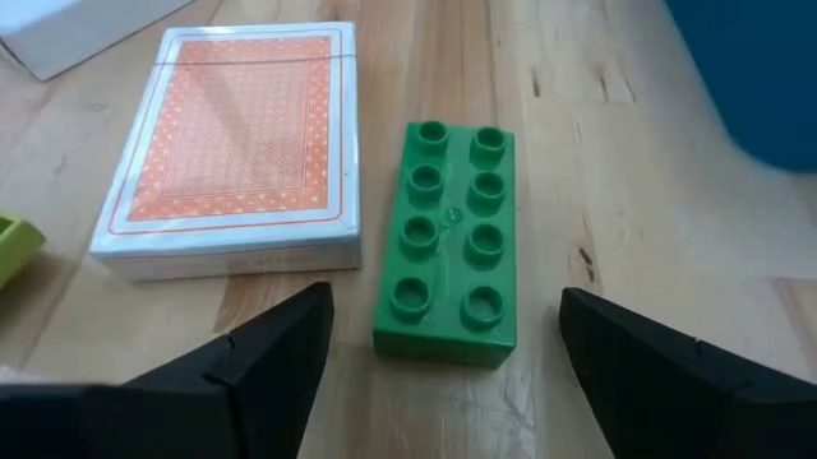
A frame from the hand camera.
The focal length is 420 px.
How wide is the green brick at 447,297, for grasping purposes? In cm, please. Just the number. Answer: 3.1
